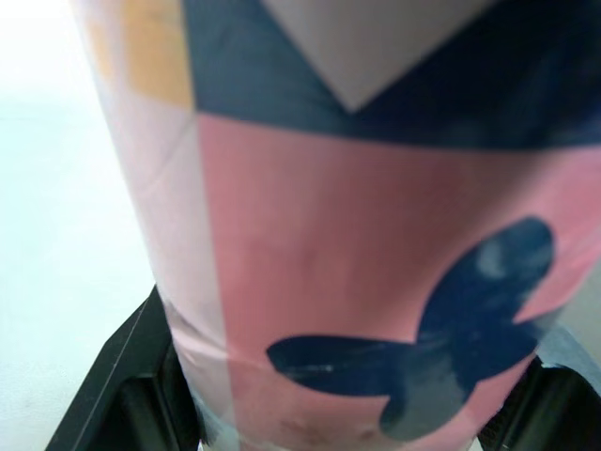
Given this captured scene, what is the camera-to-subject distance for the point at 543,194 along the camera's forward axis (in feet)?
0.18

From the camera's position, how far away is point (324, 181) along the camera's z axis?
45 millimetres

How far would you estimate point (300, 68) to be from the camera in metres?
0.04

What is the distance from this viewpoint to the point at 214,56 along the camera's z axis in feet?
0.14

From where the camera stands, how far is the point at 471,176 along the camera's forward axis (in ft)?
0.16

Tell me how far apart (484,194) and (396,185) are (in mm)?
14

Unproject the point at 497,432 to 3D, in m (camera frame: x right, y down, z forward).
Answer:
(0.036, 0.038, 0.068)

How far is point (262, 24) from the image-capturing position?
0.04m

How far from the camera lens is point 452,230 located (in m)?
0.05

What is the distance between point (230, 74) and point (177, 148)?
1.2 centimetres

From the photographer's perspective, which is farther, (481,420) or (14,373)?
(14,373)

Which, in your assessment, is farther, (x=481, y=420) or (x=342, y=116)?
(x=481, y=420)

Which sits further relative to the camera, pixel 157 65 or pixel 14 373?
pixel 14 373

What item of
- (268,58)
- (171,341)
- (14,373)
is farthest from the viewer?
(14,373)

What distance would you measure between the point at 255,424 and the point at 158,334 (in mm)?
23

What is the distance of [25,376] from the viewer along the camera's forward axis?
0.343 feet

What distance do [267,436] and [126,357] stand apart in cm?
2.7

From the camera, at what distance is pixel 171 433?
6.4cm

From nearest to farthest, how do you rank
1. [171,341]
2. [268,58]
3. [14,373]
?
[268,58]
[171,341]
[14,373]

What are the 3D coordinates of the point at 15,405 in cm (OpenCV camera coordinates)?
(-8.0, 5.0, 10.2)

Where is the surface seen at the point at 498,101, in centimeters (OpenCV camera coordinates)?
(2.4, -1.5, 4.4)

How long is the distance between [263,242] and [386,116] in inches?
0.87
